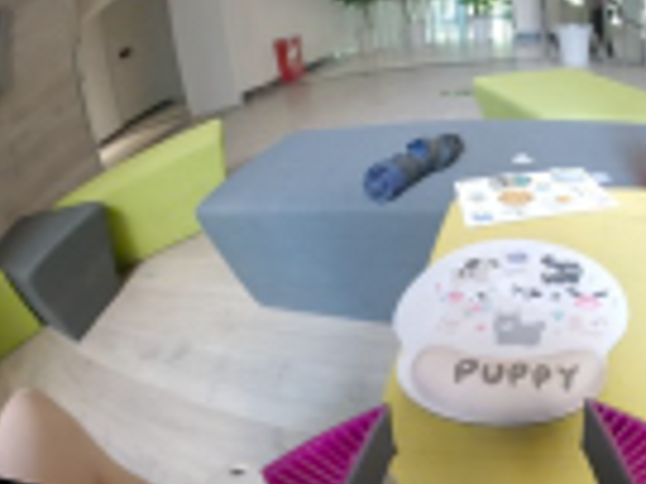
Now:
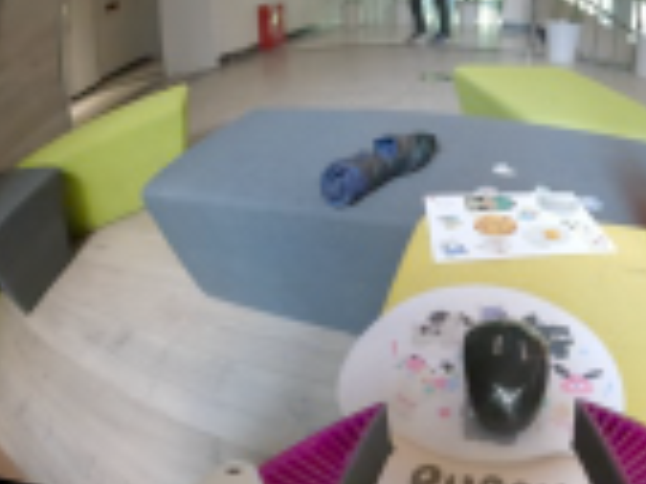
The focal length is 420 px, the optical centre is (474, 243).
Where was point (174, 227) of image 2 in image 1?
[229, 241]
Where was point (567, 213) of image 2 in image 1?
[576, 183]
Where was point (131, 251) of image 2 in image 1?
[181, 275]
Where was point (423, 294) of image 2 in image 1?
[459, 249]
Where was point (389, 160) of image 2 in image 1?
[422, 159]
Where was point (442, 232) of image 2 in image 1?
[471, 205]
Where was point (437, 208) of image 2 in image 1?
[466, 190]
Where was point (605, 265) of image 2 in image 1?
[609, 218]
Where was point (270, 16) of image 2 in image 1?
[287, 50]
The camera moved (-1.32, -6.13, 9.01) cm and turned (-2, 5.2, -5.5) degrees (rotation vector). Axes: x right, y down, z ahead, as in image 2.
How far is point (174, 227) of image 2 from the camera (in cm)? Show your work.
In image 1: (229, 241)
Lens distortion: too large to triangulate
Depth by eye ~ 72.5 cm
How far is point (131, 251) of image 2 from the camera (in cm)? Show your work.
In image 1: (181, 275)
Lens distortion: too large to triangulate
Depth by eye ~ 104.9 cm
